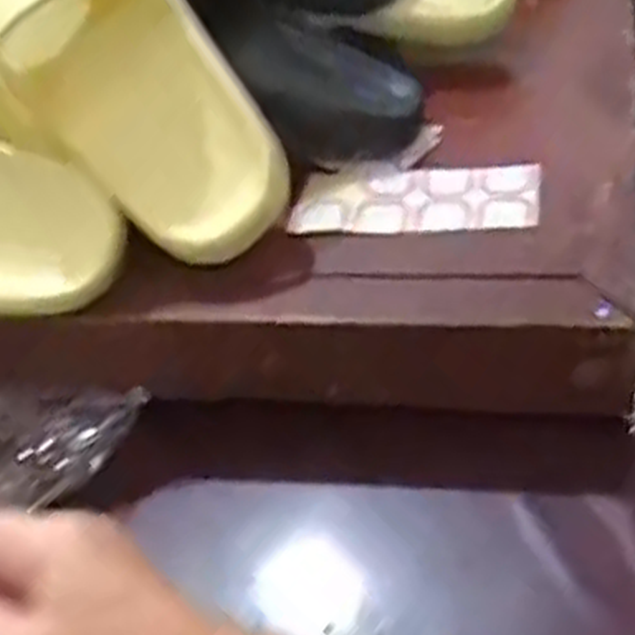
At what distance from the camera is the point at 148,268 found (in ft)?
1.82

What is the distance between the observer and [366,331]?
0.51 meters

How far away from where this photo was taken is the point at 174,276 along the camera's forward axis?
0.56 meters

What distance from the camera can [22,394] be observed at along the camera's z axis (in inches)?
23.25

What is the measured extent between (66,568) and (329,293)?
8.20 inches

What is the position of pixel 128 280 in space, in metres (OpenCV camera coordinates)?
(-0.102, -0.020, 0.556)

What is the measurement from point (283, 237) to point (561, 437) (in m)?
0.18

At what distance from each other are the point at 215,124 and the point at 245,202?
0.05 m

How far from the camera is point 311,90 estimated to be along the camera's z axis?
639 millimetres

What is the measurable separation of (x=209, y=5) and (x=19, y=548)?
0.39 m

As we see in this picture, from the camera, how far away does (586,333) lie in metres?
0.47

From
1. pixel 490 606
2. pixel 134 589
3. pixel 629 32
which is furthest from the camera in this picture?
pixel 629 32

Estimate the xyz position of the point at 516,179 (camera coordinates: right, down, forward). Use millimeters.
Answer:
(113, -78, 559)

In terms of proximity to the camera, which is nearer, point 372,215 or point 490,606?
point 490,606

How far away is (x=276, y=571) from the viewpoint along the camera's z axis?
20.68 inches

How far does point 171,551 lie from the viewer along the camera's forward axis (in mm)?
540

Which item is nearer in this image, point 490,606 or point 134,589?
point 134,589

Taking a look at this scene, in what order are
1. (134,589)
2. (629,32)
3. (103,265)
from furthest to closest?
(629,32) → (103,265) → (134,589)

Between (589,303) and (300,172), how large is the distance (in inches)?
7.75

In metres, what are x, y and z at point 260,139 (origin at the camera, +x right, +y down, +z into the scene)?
(-0.030, -0.095, 0.534)

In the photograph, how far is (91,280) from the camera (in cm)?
53.1

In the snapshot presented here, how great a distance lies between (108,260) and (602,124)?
0.954 ft

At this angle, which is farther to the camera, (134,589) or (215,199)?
(215,199)
